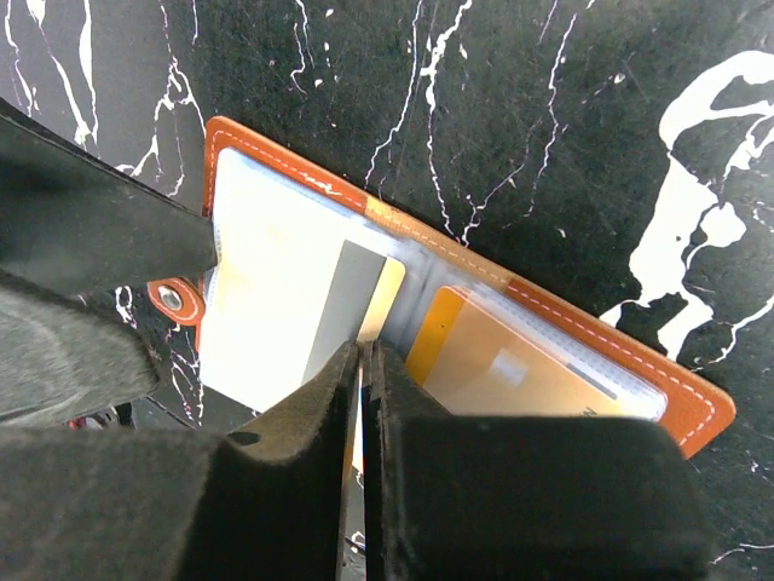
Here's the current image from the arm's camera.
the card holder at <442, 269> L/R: Right.
